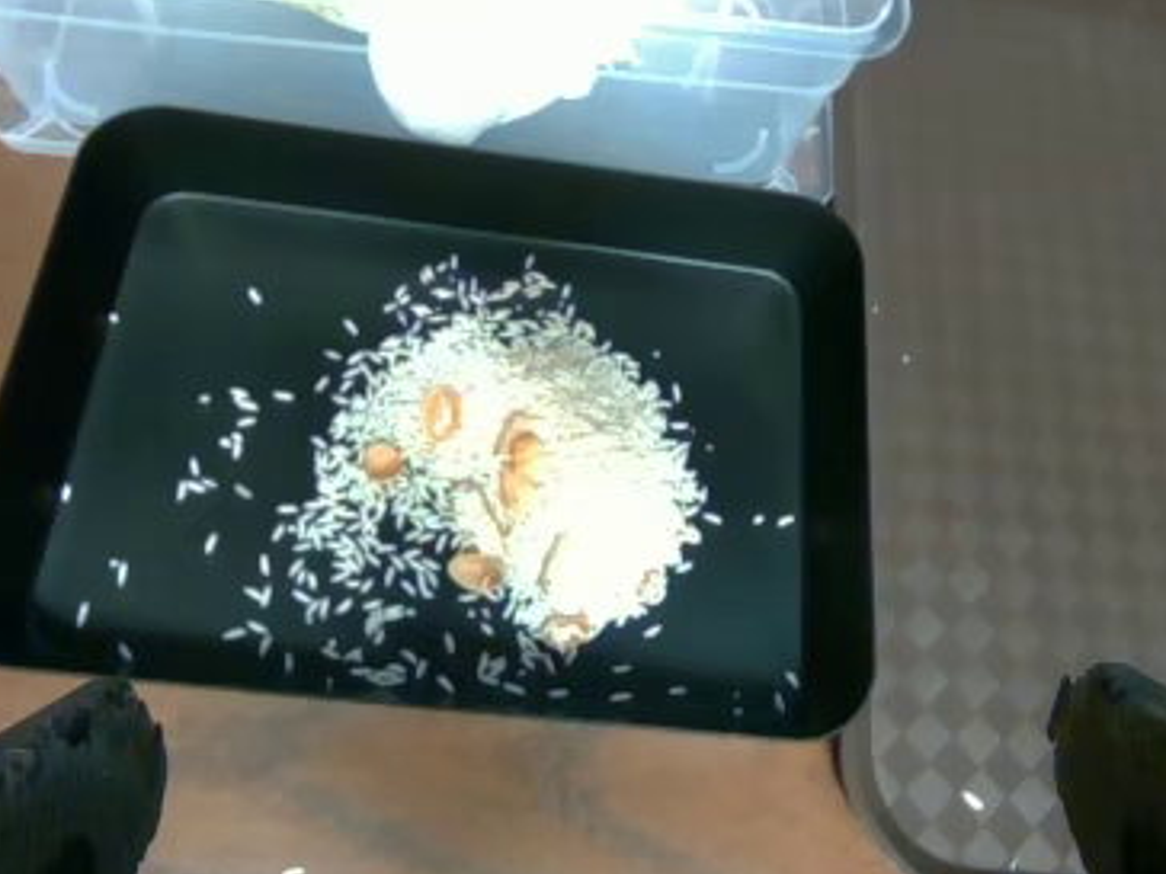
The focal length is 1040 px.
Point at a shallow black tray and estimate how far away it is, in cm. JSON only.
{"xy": [216, 203], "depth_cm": 38.3}
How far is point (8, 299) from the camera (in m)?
0.362
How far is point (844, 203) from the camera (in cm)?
42.1
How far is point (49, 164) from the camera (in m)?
0.383
